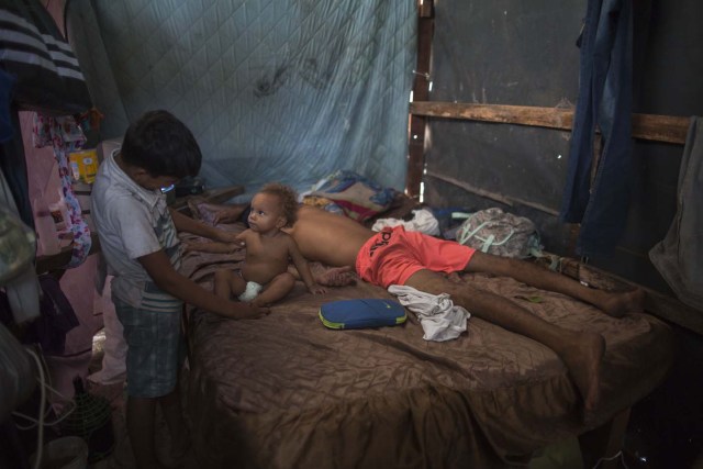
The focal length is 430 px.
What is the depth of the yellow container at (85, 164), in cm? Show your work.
Endpoints: (86, 149), (86, 184)
True size: about 19.2 cm
Apparent size = 184 - 149 = 35 px
Depth = focal length * true size / apparent size = 430 * 19.2 / 35 = 235.9 cm
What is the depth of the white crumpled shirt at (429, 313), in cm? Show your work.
Endpoints: (398, 301), (470, 315)
True size: about 34.3 cm
Apparent size = sqrt((470 - 398)^2 + (315 - 301)^2) = 73 px
Depth = focal length * true size / apparent size = 430 * 34.3 / 73 = 202.0 cm
